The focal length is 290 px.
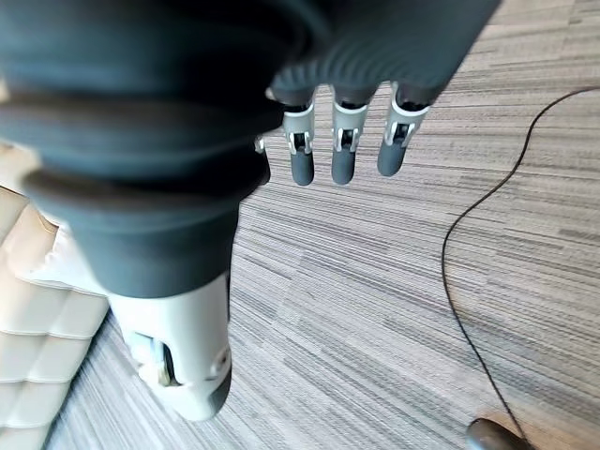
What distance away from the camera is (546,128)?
59.0 cm

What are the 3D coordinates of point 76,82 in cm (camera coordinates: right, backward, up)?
(-2.7, -3.8, 2.0)

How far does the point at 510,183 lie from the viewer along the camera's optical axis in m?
0.600

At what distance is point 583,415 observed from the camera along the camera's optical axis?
0.449 meters

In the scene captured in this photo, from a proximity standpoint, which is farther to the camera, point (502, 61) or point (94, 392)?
point (94, 392)

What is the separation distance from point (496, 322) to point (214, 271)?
64.4 cm

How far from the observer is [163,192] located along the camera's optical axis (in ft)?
0.158

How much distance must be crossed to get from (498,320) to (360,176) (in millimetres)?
452

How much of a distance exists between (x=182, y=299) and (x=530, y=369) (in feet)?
2.141

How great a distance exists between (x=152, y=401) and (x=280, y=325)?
54.3 cm

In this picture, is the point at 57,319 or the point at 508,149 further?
the point at 57,319

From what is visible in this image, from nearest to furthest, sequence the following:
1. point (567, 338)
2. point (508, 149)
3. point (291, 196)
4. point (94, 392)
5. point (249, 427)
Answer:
point (567, 338), point (508, 149), point (249, 427), point (291, 196), point (94, 392)

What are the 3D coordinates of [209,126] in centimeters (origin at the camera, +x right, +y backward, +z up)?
(-1.2, -4.5, 1.7)

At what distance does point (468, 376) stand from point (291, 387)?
388 mm

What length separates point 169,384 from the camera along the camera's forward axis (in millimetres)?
75

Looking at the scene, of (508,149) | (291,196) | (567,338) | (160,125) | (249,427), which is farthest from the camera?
(291,196)

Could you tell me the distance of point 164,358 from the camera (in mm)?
69

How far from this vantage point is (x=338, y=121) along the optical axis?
0.464 ft

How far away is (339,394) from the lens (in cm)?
66.5

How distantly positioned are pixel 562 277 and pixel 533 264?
4.5cm

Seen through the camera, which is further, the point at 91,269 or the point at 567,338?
the point at 567,338

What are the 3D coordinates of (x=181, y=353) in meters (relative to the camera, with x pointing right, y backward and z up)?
(-0.024, -0.069, -0.026)

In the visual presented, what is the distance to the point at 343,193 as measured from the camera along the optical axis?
0.824 metres
